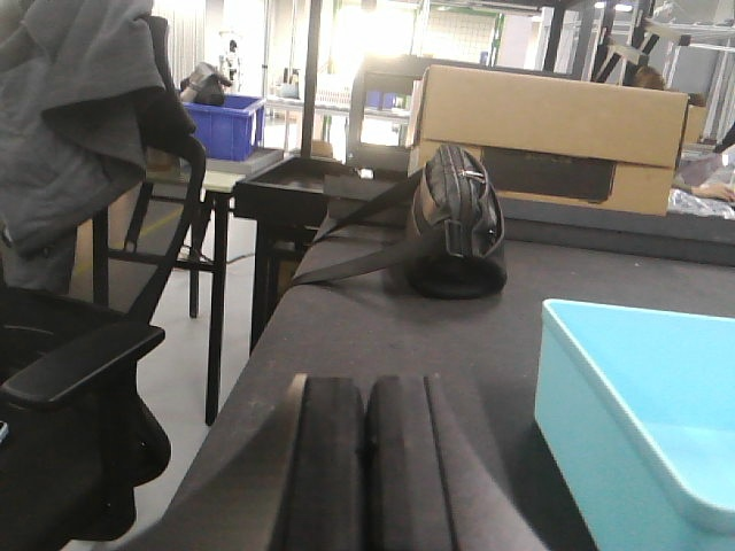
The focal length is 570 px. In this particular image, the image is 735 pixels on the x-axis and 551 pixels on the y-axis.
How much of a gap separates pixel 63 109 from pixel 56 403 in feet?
1.938

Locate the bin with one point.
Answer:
[643, 414]

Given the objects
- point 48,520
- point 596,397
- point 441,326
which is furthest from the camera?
point 48,520

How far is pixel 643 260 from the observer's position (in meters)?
0.965

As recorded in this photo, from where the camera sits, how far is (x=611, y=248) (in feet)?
3.321

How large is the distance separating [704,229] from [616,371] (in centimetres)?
69.1

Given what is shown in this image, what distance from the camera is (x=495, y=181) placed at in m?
1.012

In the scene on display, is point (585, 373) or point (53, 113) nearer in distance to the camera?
point (585, 373)

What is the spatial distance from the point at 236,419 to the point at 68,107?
2.800 ft

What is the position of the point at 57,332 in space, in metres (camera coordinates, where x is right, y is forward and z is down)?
(-0.555, 1.082, 0.155)

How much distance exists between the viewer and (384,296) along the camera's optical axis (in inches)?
27.96

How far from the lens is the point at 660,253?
1015 mm

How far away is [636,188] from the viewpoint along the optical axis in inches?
39.45

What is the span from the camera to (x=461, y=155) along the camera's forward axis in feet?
2.578

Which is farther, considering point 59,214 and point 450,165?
point 59,214

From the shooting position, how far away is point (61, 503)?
2.690 feet

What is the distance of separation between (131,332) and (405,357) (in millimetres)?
481

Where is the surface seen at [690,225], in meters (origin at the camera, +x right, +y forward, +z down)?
(0.591, 0.999, -0.044)
